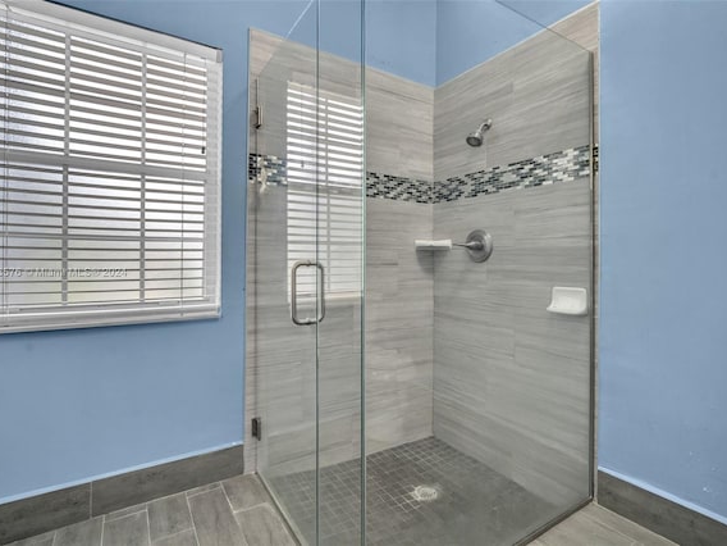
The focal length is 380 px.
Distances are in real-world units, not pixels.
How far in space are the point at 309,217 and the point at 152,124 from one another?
0.90m

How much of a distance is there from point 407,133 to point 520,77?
63 cm

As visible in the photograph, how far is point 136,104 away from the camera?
1.60 metres

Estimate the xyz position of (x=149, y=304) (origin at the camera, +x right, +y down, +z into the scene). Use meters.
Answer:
(-0.92, 0.13, 1.64)

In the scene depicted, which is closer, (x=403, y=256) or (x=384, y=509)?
(x=384, y=509)

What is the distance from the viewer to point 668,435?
1.36 m

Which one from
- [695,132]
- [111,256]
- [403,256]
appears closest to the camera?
[695,132]

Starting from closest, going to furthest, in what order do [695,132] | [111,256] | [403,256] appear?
[695,132], [111,256], [403,256]

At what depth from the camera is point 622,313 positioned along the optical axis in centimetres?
149

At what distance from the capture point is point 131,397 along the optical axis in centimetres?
161

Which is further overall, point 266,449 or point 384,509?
point 266,449

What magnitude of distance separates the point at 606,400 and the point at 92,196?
2.24m

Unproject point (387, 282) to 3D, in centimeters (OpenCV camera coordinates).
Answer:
(13, 5, 199)

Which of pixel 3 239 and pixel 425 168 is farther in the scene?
pixel 425 168

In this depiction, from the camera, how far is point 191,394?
5.66ft

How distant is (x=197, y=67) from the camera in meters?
1.72

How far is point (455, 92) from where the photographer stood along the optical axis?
2026mm

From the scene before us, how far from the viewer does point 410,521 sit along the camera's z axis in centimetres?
142

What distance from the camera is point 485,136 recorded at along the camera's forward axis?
5.91 feet

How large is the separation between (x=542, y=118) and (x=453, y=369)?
4.10 ft

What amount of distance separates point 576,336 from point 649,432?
419mm

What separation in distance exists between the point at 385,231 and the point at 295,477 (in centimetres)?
122

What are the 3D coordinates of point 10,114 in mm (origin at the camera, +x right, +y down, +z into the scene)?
(-1287, -577, 1412)
